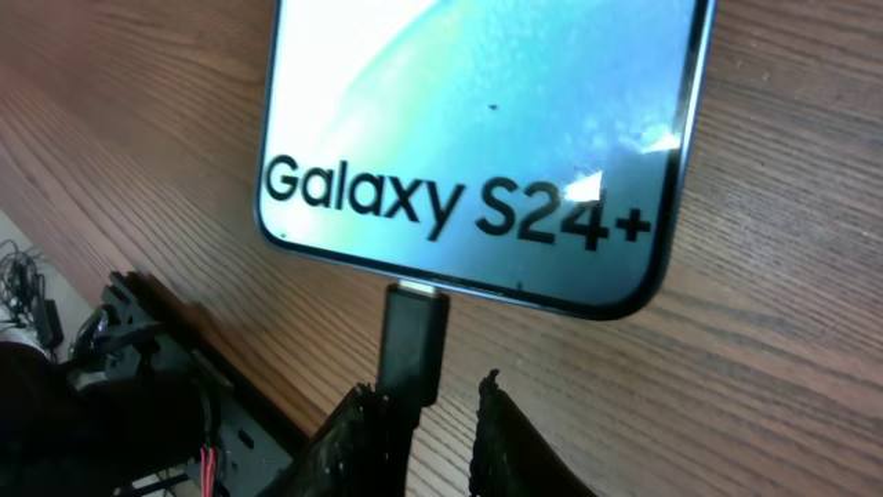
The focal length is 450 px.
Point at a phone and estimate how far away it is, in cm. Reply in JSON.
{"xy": [479, 119], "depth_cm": 7.2}
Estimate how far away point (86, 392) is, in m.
0.252
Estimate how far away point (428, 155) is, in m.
0.075
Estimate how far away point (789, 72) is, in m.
0.201
